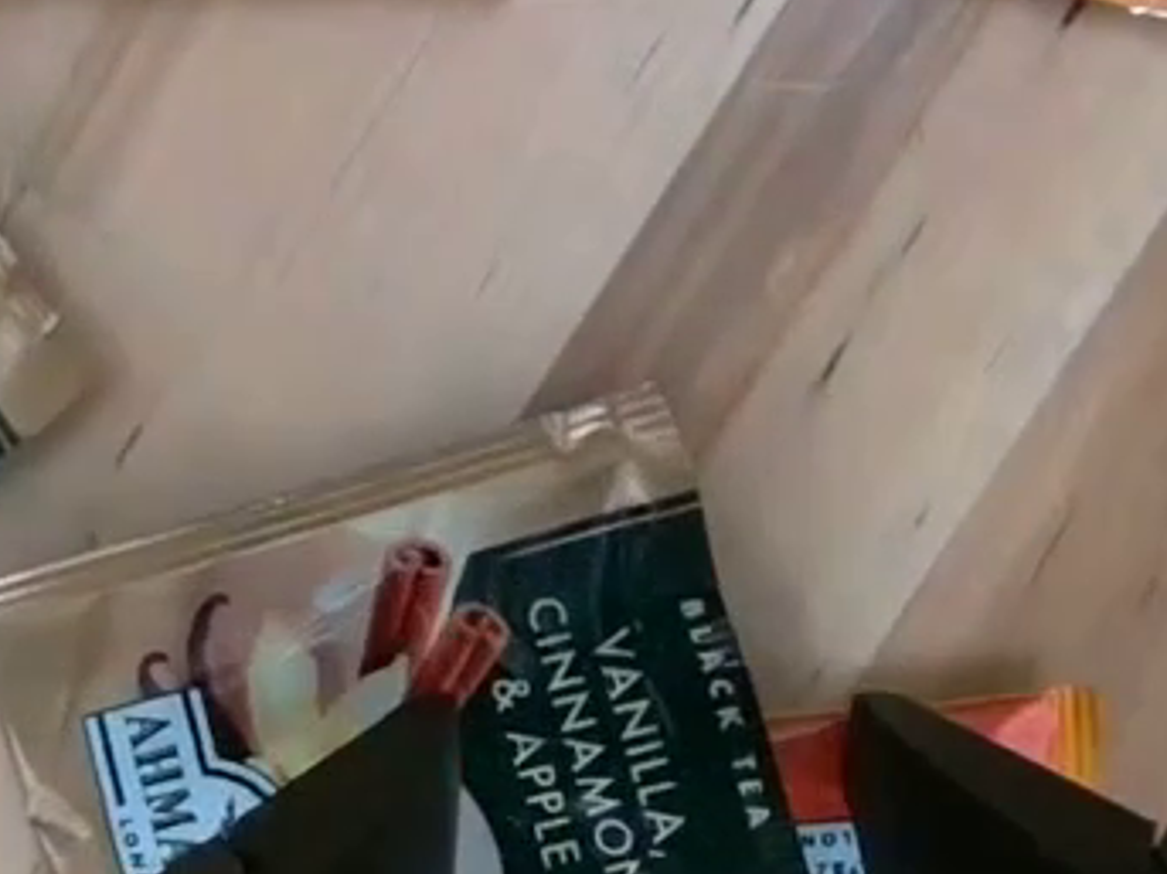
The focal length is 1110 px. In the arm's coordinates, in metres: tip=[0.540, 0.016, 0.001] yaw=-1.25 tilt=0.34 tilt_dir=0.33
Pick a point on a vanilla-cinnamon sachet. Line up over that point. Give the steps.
Vanilla-cinnamon sachet: at (478, 749)
Where the gripper would land: (667, 738)
Offset right in the image ≈ -0.018 m
Offset up in the image ≈ -0.001 m
Image right, in the arm's axes = (cos(yaw), sin(yaw)) = (cos(-1.25), sin(-1.25)) = (0.315, -0.949)
Image up, in the arm's axes = (-sin(yaw), cos(yaw)) = (0.949, 0.315)
Move = offset right × image right + offset up × image up = -0.018 × (0.315, -0.949) + (-0.001) × (0.949, 0.315) = (-0.007, 0.017) m
New position = tip + move = (0.540, 0.016) + (-0.007, 0.017) = (0.533, 0.033) m
Length of the move = √((-0.007)² + 0.017²) = 0.018 m
Lined up already (within 0.02 m)? 0.018 < 0.02, so yes
